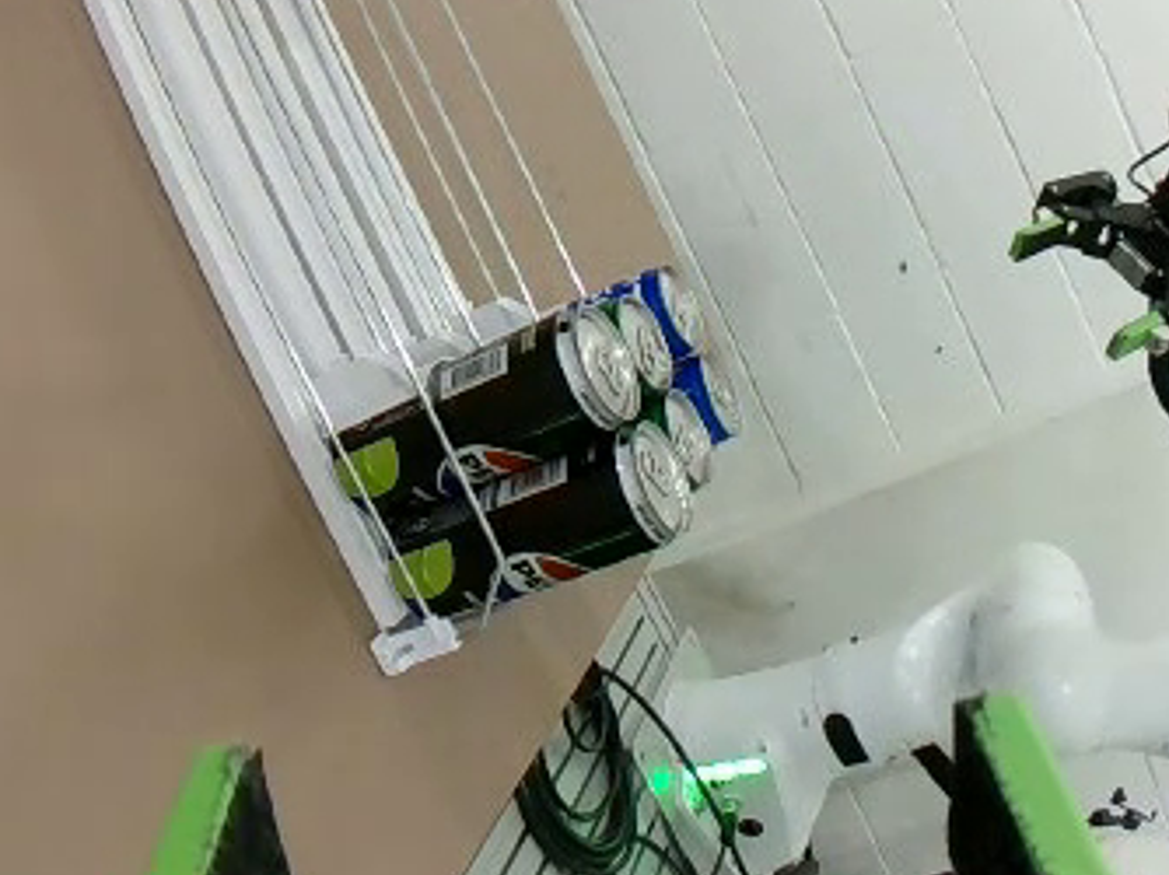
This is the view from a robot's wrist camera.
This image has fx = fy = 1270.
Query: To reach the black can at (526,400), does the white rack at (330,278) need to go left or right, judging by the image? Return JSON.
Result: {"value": "right"}
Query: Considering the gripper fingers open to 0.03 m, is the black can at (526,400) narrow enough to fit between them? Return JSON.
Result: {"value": false}
